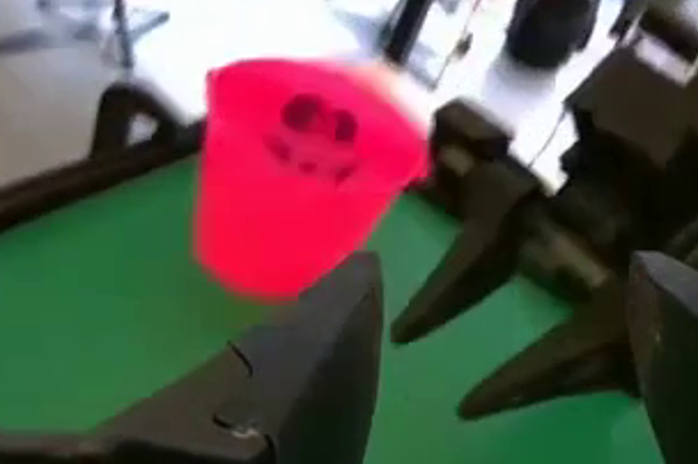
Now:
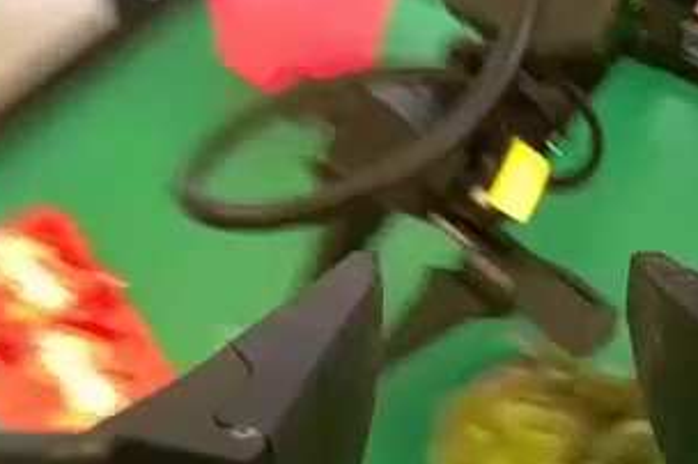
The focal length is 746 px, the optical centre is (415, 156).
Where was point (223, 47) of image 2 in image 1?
[196, 226]
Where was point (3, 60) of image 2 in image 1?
out of view
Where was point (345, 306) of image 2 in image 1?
on the gripper
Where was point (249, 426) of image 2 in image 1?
on the gripper
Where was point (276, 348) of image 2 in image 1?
on the gripper
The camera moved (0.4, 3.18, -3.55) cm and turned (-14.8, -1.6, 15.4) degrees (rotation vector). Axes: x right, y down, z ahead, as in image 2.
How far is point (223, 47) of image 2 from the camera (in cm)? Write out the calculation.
In image 1: (196, 226)
Lens distortion: small
Without the rotation = (196, 226) rotated by (14.8, 1.6, -15.4) degrees = (219, 87)
Parallax in y = 87 - 47 = 40 px
Pixels from centre = 87 - 156 = -69 px
Depth = (focal length · move down - pixels from centre · move ahead) / parallax = (746 · 3.18 - (-69) · (-3.55)) / 40 = (2372.28 - 244.95) / 40 = 2127.33 / 40 = 53.2 cm
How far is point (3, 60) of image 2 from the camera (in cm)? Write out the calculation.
In image 1: out of view, so can't triangulate
Depth by eye ≈ 168.8 cm
